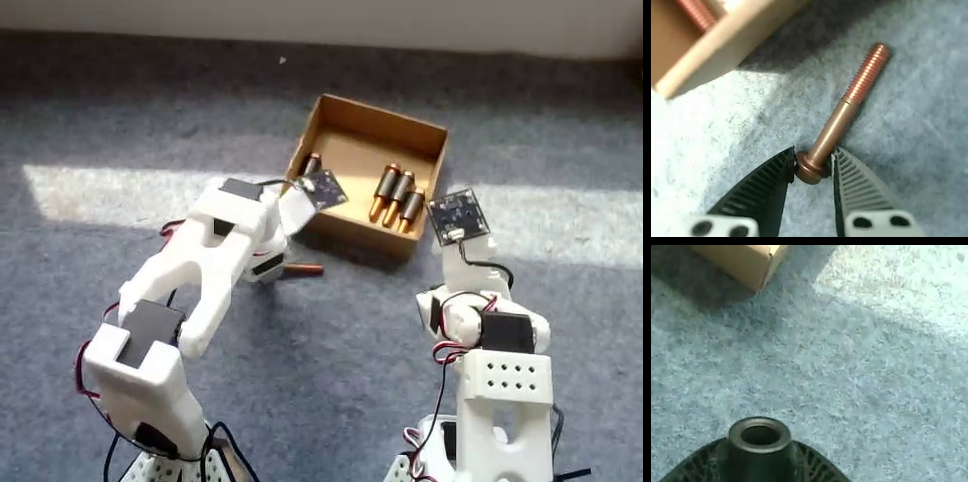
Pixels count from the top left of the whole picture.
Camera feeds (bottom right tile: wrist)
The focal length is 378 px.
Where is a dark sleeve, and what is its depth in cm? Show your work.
Pixel: (755, 480)
Endpoints: (717, 477), (801, 477)
Apparent size = 801 - 717 = 84 px
Real size ≈ 2.4 cm
Distance from the camera = focal length · real size / apparent size = 378 · 2.4 / 84 = 10.8 cm
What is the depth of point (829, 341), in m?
0.20
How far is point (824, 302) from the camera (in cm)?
19.8
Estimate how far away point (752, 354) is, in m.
0.19
